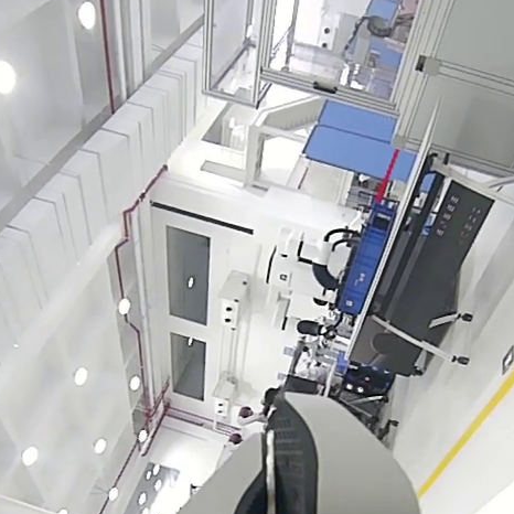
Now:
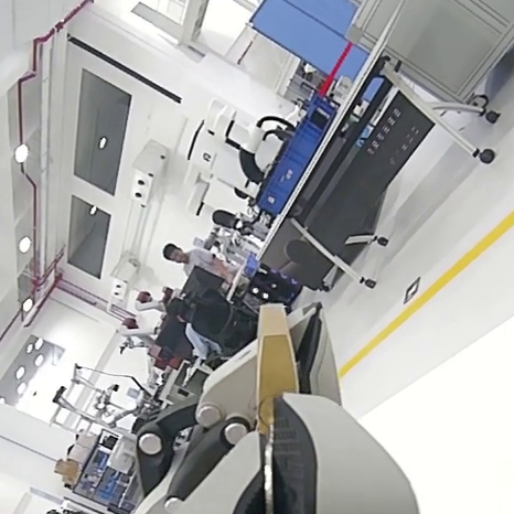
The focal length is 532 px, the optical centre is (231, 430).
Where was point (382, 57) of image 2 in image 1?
[429, 155]
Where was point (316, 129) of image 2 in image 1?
[379, 232]
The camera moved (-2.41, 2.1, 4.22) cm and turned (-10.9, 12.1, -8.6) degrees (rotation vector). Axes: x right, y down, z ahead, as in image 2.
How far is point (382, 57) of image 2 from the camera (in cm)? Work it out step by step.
In image 1: (429, 155)
Lens distortion: too large to triangulate
Depth by eye: about 244.8 cm
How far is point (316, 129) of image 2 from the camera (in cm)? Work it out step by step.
In image 1: (379, 232)
Lens distortion: small
Without the rotation = (379, 232) rotated by (10.9, -12.1, 8.6) degrees = (308, 136)
Disparity in x = 308 - 316 = -8 px, too small to triangulate
Depth by eye: about 271.2 cm
